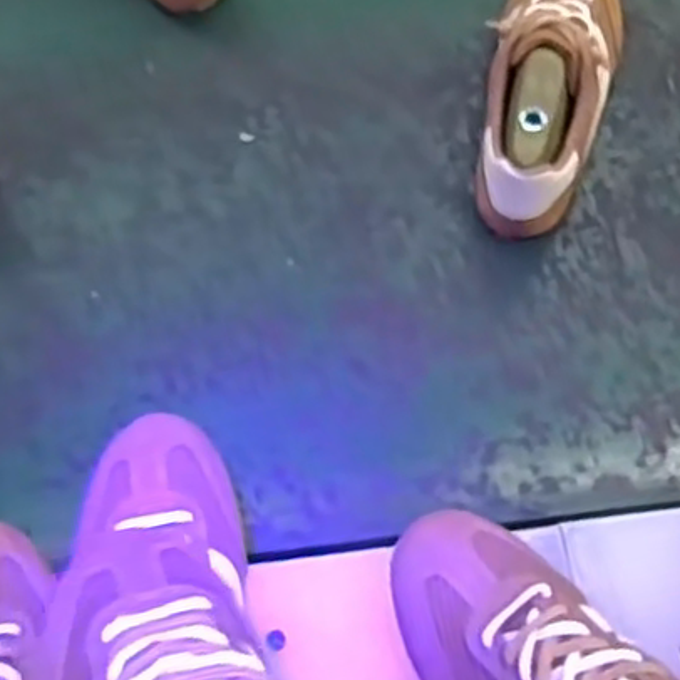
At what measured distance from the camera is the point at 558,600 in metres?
0.468

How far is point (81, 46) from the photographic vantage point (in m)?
0.763

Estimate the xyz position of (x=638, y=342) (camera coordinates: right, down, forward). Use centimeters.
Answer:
(18.6, 0.1, 63.8)

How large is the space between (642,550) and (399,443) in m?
0.152

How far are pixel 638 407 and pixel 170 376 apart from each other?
285 mm

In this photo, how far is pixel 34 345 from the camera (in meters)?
0.659

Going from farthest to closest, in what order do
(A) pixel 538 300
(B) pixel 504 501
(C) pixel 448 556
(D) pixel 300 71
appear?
(D) pixel 300 71
(A) pixel 538 300
(B) pixel 504 501
(C) pixel 448 556

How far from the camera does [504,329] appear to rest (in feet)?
2.122

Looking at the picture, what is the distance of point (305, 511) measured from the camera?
0.596 metres

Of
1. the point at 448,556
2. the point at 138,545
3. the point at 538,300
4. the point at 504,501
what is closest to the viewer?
the point at 138,545

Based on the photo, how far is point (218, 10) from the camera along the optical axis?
770 millimetres

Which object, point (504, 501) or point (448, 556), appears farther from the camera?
point (504, 501)

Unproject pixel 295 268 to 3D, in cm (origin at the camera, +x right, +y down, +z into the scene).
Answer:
(-2.9, -4.7, 67.0)

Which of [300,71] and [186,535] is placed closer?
[186,535]

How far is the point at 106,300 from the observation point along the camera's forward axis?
2.196ft

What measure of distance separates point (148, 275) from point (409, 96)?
0.745ft

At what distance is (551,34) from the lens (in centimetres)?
63.9

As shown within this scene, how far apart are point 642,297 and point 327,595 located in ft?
0.913

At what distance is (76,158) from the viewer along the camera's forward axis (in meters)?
0.718

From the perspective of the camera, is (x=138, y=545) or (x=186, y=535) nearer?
(x=138, y=545)

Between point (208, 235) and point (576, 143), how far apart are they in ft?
0.816

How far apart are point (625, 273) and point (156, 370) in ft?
0.999

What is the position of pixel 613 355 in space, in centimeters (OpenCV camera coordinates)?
(16.9, 0.9, 63.4)
